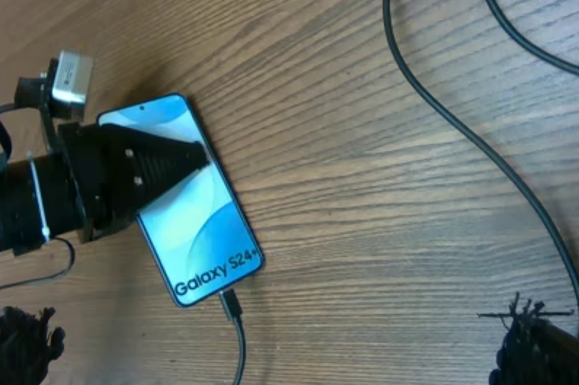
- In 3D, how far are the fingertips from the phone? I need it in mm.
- 280 millimetres
